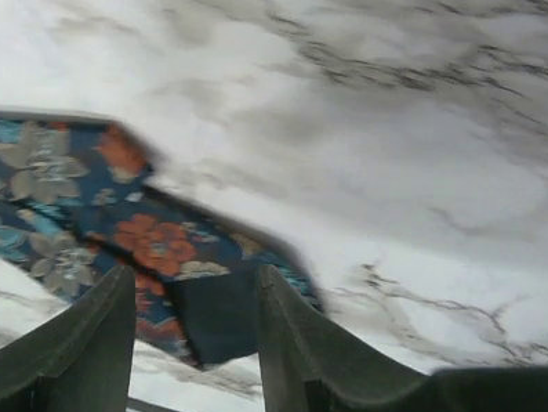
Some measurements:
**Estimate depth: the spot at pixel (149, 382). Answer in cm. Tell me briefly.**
The camera sees the spot at pixel (149, 382) at a depth of 33.1cm.

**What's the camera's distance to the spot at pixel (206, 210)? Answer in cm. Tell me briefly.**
The estimated depth of the spot at pixel (206, 210) from the camera is 20.0cm.

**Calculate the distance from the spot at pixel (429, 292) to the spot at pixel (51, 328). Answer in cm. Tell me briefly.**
The distance separating the spot at pixel (429, 292) and the spot at pixel (51, 328) is roughly 15.4cm.

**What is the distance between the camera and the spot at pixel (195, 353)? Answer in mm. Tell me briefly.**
The spot at pixel (195, 353) has a depth from the camera of 234mm.

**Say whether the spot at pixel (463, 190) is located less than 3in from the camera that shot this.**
No

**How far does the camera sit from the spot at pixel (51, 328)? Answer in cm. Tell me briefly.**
Relative to the camera, the spot at pixel (51, 328) sits at a depth of 9.4cm.

